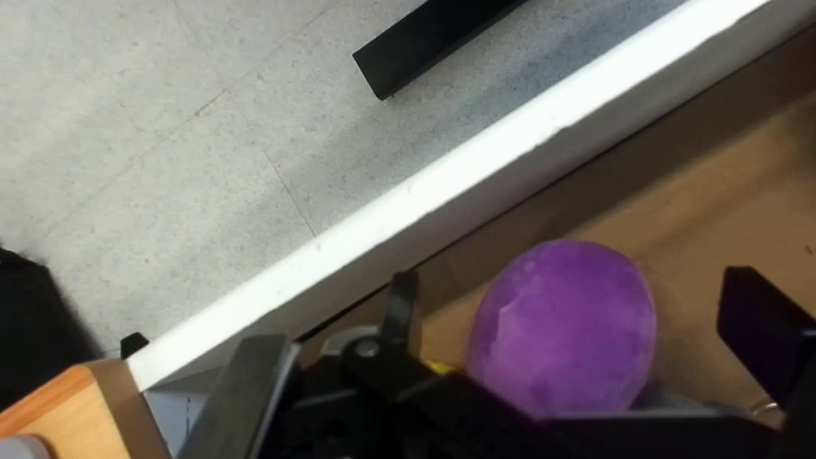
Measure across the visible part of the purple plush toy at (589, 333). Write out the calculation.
Physical size: about 5.4 cm
Edges: (475, 315), (654, 344)
Apparent size = sqrt((654 - 475)^2 + (344 - 315)^2) = 181 px
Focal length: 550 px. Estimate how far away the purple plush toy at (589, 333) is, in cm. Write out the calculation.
Depth = focal length * physical size / apparent size = 550 * 5.4 / 181 = 16.4 cm
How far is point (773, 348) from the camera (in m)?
0.124
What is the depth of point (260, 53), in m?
0.782
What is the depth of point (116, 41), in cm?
83.8
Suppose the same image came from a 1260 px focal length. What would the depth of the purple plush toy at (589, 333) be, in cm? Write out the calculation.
Depth = focal length * physical size / apparent size = 1260 * 5.4 / 181 = 37.6 cm
